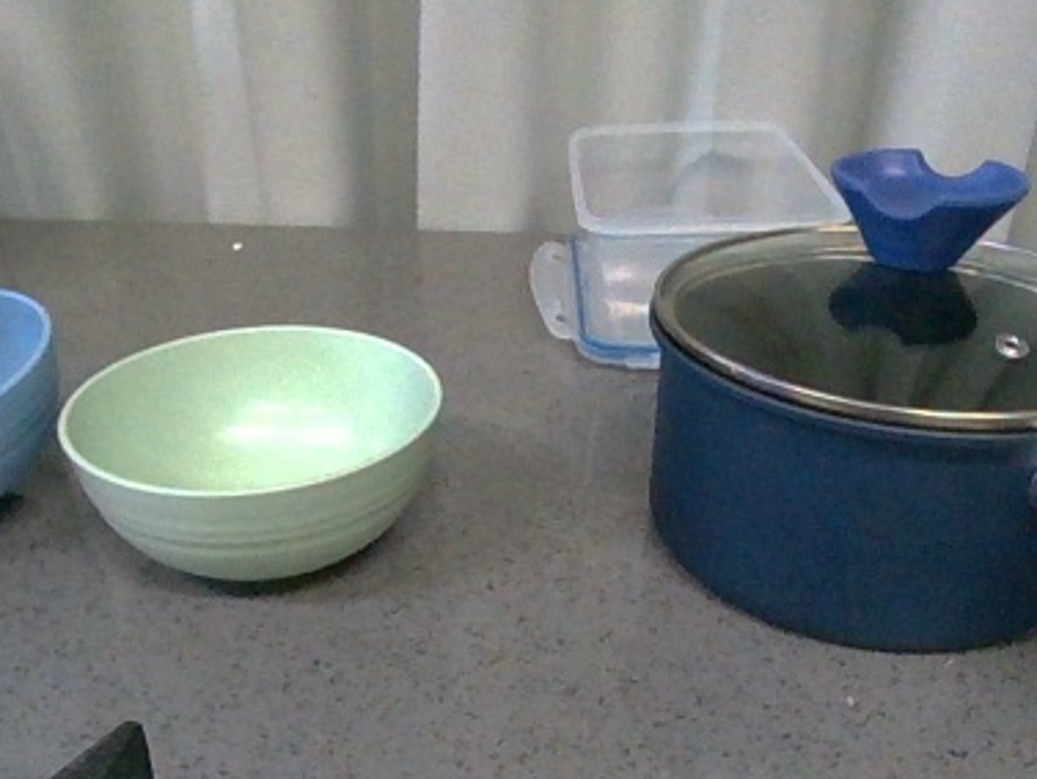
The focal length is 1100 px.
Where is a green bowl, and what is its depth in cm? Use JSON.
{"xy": [248, 455], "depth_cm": 43.7}
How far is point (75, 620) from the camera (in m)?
0.367
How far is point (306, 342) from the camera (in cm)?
44.0
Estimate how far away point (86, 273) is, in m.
0.670
